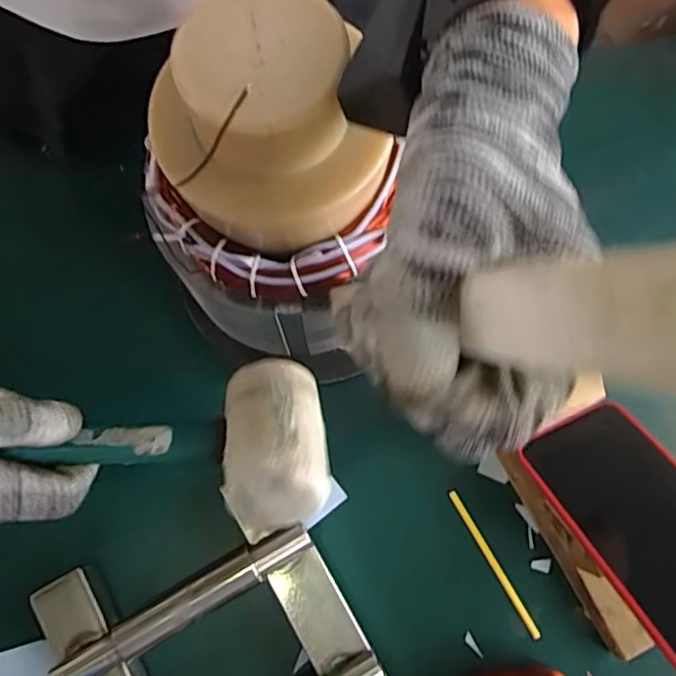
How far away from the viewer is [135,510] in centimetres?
45.1

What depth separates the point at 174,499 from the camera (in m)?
0.464

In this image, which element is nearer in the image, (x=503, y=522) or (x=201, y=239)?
(x=201, y=239)

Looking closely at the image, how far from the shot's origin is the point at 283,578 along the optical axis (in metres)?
0.408

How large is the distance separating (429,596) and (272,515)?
202 millimetres

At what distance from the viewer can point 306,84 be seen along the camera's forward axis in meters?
0.244

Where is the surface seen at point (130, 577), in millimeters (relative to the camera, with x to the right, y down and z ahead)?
(-144, 167, 431)

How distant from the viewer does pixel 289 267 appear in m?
0.302

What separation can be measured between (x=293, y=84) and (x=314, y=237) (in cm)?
7.8

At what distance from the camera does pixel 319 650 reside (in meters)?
0.396

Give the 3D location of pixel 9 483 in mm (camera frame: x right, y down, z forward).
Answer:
(-134, 59, 252)

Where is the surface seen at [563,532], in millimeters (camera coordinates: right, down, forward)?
(149, 128, 408)

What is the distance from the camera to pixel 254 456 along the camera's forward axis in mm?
273

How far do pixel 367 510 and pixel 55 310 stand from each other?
0.294 m

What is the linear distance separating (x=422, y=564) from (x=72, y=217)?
1.273ft

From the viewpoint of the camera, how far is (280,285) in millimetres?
308

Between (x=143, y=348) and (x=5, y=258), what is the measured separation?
0.455ft

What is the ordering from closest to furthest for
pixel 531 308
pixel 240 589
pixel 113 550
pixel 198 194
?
1. pixel 531 308
2. pixel 198 194
3. pixel 240 589
4. pixel 113 550

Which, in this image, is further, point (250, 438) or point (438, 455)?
point (438, 455)

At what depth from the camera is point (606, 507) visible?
15.92 inches

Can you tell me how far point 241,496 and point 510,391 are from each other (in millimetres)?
156

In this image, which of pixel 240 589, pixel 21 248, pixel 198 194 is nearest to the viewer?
pixel 198 194

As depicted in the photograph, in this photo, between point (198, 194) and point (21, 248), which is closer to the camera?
point (198, 194)
